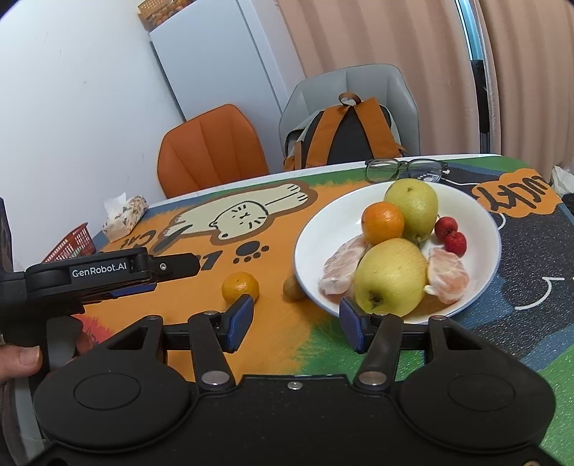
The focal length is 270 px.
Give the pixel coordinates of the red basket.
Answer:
(72, 244)

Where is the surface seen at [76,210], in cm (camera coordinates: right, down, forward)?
(-75.1, -8.8, 68.8)

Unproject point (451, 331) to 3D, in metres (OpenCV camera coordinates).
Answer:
(0.054, 0.032, 0.076)

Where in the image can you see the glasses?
[405, 169]

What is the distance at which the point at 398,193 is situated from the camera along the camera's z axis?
0.25 meters

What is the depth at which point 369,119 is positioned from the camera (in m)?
0.66

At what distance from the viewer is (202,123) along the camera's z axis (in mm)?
1070

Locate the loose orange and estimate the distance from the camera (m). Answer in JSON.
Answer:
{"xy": [239, 286], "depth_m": 0.272}

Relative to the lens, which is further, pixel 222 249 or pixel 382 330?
pixel 222 249

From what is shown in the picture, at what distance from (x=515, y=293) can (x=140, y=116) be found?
1301 mm

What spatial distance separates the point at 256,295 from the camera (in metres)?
0.28

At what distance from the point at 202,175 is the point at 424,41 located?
1324mm

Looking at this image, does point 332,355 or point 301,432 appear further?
point 332,355

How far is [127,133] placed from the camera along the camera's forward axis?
0.89 m

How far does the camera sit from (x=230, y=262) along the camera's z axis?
1.188 ft

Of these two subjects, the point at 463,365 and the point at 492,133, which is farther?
the point at 492,133

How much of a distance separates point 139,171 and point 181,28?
0.68 m

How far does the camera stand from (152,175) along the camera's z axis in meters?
1.02

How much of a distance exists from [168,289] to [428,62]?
1.51 m

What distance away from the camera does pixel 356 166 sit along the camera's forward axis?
1.562 ft
